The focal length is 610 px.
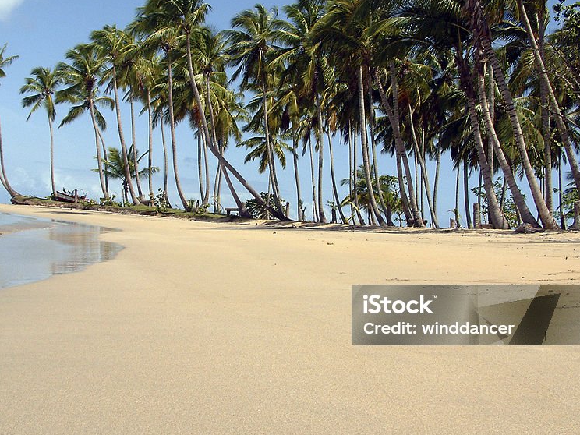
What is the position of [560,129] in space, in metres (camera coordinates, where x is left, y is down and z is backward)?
(-8.06, -2.62, -18.46)

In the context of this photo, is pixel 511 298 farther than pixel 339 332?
Yes

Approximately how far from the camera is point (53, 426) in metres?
2.39

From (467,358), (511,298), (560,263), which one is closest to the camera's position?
(467,358)

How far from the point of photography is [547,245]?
36.7ft

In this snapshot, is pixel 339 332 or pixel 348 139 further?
pixel 348 139

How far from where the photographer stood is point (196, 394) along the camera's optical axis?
2.78 metres

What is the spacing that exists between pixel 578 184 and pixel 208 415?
19.5 metres

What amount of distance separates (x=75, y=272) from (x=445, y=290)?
460 centimetres

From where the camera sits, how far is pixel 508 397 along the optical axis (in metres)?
2.75

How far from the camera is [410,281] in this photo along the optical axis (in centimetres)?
621

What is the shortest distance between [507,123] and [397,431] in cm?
2617

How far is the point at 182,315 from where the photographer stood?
461 cm

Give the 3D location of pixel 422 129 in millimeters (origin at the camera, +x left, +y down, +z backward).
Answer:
(-7135, -4757, -33062)

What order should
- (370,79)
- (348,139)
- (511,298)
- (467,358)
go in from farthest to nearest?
(348,139)
(370,79)
(511,298)
(467,358)

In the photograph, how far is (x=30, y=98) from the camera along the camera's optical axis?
48.9 metres

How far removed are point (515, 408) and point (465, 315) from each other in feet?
5.75

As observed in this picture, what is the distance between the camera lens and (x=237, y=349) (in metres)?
3.57

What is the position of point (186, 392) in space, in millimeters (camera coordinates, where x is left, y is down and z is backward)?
(475, 804, -2800)

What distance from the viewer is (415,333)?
12.8 feet

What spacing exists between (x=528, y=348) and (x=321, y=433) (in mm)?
1691

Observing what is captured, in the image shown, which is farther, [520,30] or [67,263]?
[520,30]

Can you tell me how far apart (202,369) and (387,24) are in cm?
1689
